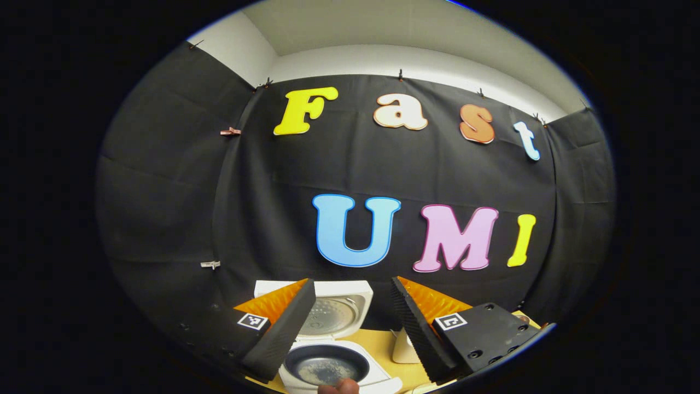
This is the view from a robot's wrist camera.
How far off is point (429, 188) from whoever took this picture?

Roughly 0.621 m.

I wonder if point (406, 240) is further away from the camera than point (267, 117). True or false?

False.

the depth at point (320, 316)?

Roughly 0.299 m.

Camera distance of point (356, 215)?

Roughly 0.636 m.

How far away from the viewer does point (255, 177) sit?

Roughly 0.686 m.

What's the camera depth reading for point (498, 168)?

Roughly 0.562 m.

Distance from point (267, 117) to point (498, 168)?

Roughly 1.130 m.

